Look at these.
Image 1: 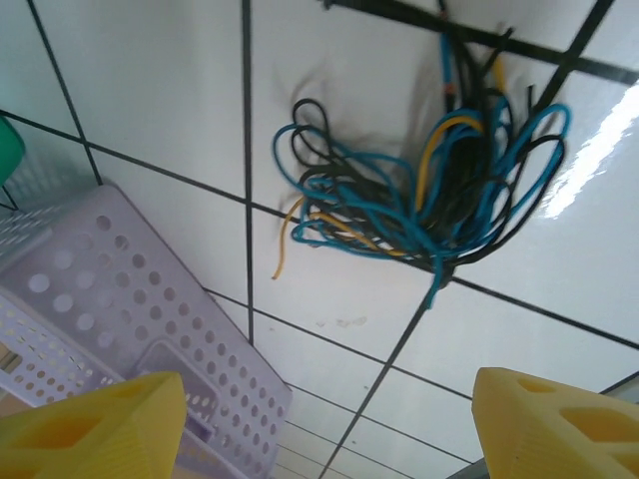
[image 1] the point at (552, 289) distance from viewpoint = 6.5 inches
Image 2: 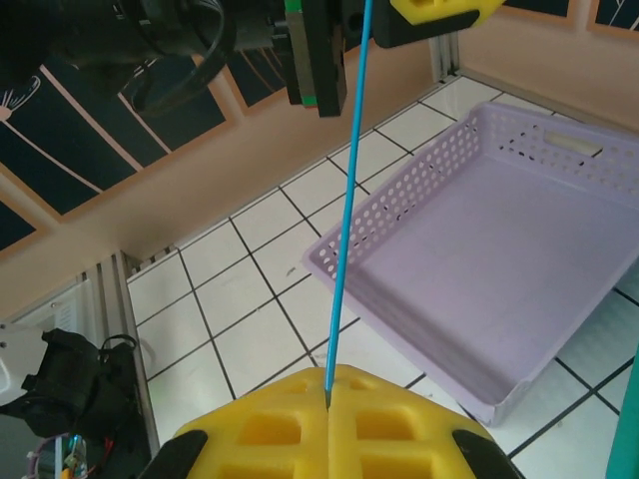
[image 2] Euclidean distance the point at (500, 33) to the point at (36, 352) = 30.7 inches
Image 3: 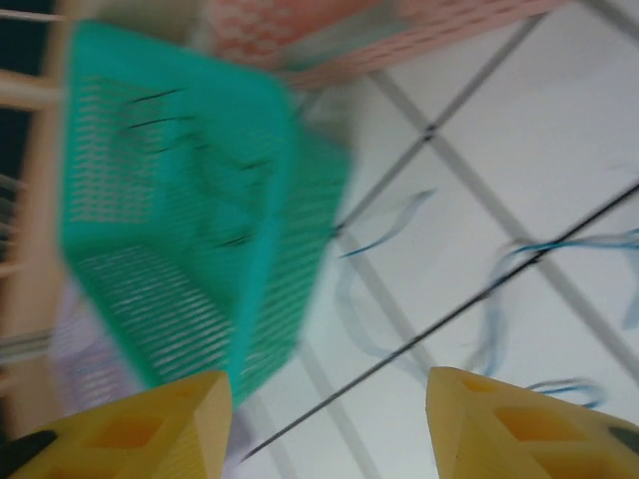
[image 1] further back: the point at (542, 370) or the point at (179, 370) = the point at (179, 370)
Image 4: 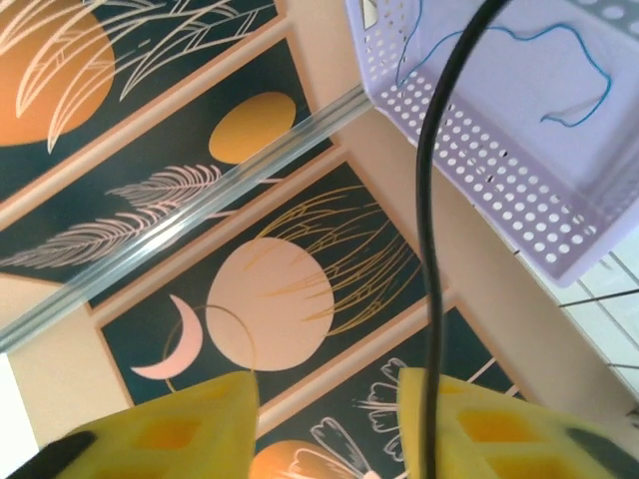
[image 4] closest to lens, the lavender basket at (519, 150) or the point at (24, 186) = the lavender basket at (519, 150)
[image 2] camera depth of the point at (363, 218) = 19.0 inches
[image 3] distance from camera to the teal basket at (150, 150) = 18.8 inches
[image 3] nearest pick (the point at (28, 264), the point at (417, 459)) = the point at (417, 459)
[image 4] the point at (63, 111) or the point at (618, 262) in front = the point at (618, 262)
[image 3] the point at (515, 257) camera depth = 8.8 inches
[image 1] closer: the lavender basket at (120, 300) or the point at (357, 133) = the point at (357, 133)
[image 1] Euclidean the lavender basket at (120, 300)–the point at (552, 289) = 8.5 inches
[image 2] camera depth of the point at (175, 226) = 28.6 inches
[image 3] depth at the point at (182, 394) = 3.0 inches
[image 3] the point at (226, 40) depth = 10.7 inches
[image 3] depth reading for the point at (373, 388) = 11.7 inches
